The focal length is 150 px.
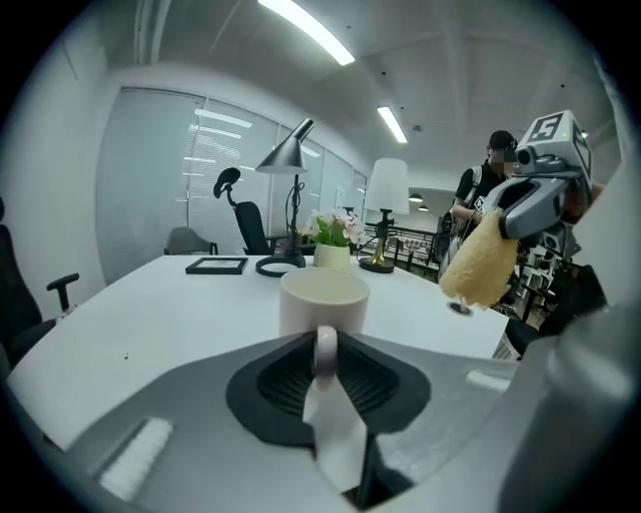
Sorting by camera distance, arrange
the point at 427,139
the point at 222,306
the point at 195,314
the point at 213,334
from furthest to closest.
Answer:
the point at 427,139
the point at 222,306
the point at 195,314
the point at 213,334

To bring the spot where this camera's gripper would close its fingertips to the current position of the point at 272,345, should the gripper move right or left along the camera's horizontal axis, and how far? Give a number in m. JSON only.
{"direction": "left", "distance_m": 0.038}

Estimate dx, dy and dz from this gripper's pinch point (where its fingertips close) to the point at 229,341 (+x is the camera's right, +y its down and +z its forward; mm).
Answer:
(-122, 50, 46)

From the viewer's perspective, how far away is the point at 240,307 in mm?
229

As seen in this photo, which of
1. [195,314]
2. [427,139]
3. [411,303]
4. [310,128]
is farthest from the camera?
[427,139]

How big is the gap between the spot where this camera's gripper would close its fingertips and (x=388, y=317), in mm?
180

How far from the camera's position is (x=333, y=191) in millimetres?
3078

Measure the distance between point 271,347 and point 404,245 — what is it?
3694 mm

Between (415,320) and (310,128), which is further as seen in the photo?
(310,128)

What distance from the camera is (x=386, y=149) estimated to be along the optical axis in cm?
336.0

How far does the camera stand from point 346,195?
3.437 metres

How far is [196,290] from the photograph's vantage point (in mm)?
251

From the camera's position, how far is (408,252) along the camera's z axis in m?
3.252

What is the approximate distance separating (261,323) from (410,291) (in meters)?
0.358

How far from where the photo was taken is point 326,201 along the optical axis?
2.987 meters

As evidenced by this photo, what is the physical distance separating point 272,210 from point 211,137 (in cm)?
128.8

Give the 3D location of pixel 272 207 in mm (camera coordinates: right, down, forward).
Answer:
(-747, -753, 2166)

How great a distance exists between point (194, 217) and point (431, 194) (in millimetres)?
4928

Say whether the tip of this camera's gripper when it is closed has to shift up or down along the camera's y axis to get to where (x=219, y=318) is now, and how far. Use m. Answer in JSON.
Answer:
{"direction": "down", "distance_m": 0.037}

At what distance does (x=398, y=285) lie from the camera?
401mm

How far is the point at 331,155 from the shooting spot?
9.119 feet

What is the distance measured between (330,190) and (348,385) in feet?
10.743

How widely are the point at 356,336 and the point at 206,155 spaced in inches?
87.22

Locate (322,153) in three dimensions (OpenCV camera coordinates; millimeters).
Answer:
(-6, -2017, 2597)

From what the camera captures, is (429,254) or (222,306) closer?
(222,306)

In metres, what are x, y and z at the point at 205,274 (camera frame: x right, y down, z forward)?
(-0.296, 0.042, 0.328)
